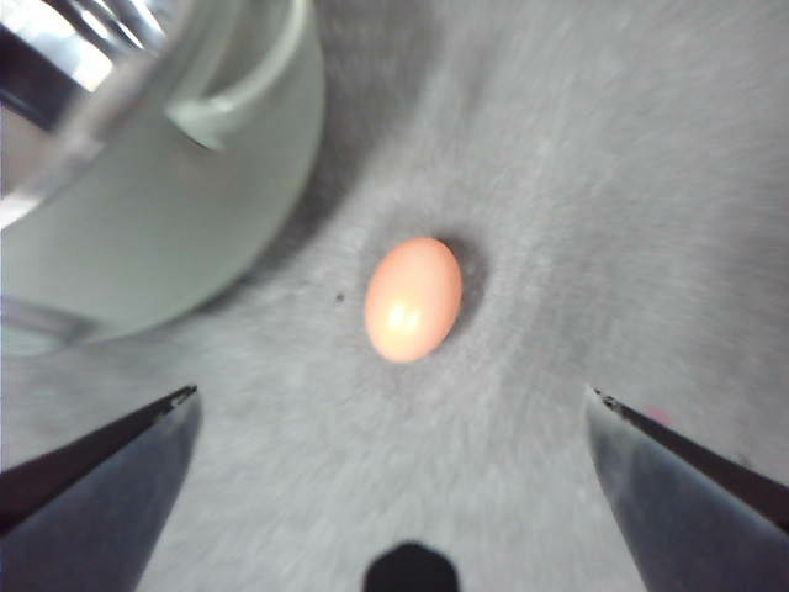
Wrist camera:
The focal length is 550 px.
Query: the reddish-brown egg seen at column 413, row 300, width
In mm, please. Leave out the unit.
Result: 44
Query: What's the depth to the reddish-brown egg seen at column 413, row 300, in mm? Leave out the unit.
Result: 242
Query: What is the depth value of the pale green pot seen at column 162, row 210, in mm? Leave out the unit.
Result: 212
